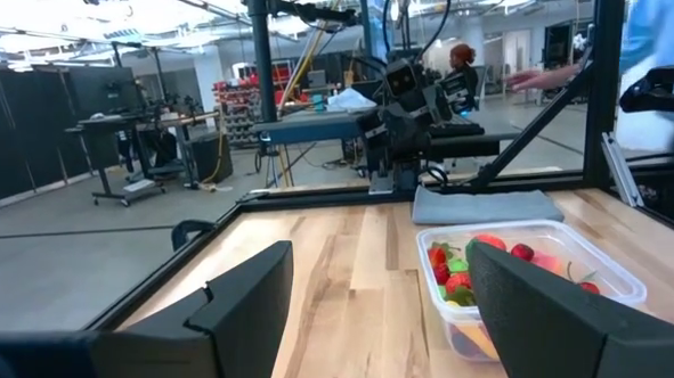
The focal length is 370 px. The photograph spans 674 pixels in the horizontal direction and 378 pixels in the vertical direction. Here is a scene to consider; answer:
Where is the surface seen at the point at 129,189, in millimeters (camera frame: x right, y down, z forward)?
(-1976, 6, 3558)

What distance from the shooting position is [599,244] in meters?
0.506

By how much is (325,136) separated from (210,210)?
222.4cm

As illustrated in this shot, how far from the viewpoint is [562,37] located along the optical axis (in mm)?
3608

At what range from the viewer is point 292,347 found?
0.388 m

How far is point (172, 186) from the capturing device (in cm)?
382.6

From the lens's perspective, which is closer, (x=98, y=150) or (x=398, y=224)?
(x=398, y=224)

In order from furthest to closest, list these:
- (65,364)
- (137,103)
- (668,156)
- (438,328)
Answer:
(137,103) → (668,156) → (438,328) → (65,364)

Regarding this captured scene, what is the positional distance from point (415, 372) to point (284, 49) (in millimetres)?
3868

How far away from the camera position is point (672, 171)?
73.4 centimetres

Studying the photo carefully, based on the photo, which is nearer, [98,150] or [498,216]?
[498,216]

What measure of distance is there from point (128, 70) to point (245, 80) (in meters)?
1.193

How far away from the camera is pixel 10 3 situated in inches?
168.50

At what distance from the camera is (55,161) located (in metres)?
4.182

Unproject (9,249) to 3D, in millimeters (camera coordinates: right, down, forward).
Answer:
(-2397, 448, 2749)

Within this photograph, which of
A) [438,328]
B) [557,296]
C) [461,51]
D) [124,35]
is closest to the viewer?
[557,296]

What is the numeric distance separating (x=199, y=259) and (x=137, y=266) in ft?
6.427

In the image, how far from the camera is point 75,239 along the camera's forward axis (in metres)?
2.786

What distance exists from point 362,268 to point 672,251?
1.360ft

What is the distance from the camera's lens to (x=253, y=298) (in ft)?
0.244

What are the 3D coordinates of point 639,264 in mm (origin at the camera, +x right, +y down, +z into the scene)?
(387, 97, 454)

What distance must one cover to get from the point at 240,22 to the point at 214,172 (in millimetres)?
1945

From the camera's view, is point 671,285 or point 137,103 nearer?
point 671,285
